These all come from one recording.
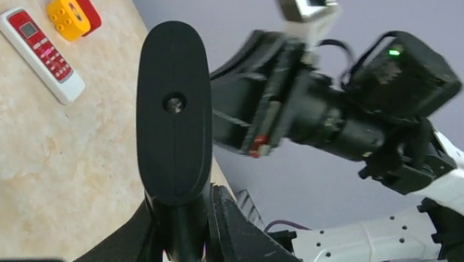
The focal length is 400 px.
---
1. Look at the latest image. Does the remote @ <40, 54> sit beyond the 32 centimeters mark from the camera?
Yes.
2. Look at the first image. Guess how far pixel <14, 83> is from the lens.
44.7 centimeters.
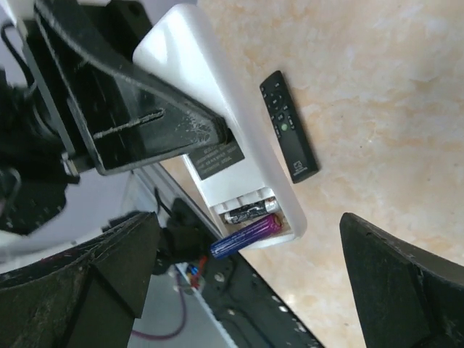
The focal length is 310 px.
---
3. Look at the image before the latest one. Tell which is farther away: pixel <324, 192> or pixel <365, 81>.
Pixel <324, 192>.
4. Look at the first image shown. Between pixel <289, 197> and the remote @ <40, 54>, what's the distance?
63.9 centimeters.
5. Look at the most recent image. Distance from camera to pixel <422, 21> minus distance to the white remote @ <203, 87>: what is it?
13.6 centimeters.
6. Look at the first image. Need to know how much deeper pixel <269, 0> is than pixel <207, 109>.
75.3 centimeters.
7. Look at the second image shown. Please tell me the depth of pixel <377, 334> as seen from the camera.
10.1 centimeters.
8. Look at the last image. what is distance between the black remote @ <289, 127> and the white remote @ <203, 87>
25.6 centimeters.
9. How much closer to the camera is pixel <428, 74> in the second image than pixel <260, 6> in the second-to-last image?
55.4 centimeters.
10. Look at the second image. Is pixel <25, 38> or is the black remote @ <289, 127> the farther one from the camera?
The black remote @ <289, 127>.
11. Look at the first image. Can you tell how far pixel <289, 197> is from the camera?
93.8 centimeters.
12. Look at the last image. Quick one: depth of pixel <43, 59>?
18.3 centimeters.
